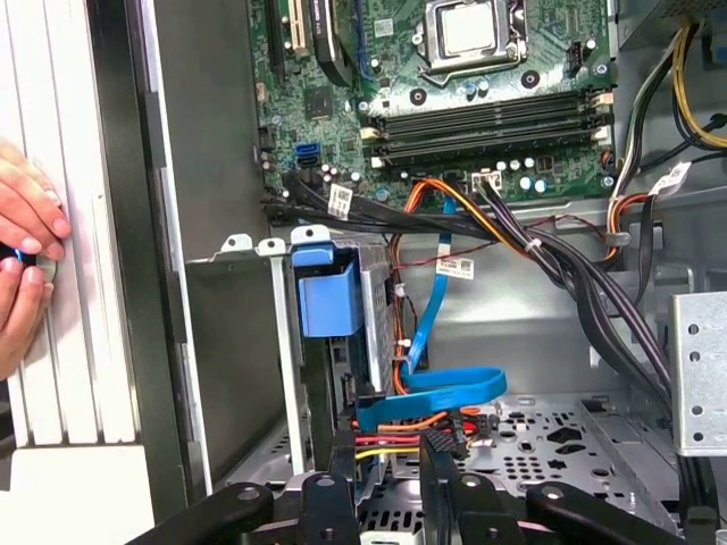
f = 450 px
distance camera to point 60,417: 0.43 m.
real distance point 341,455 to point 500,55: 0.28 m.
point 341,455-to-point 458,413 depth gap: 0.06 m.
